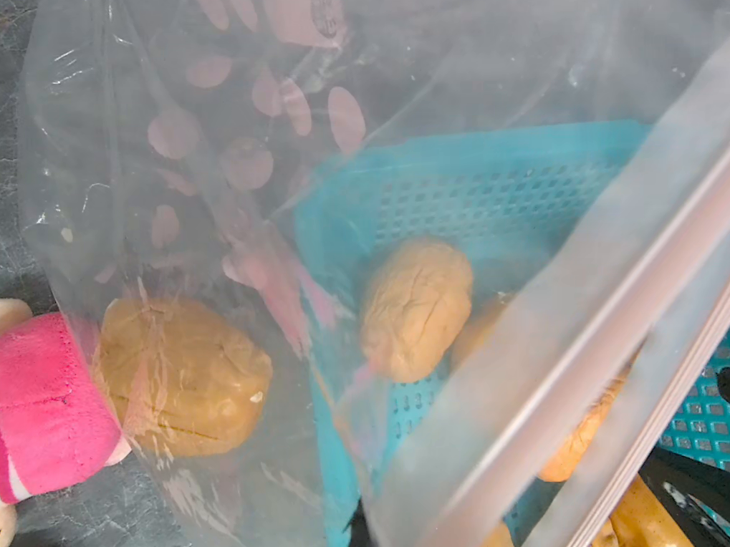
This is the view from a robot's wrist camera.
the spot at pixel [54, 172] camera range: 34 cm
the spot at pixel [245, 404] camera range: 27 cm
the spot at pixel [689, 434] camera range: 28 cm
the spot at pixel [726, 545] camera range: 17 cm
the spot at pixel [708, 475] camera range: 17 cm
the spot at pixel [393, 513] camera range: 8 cm
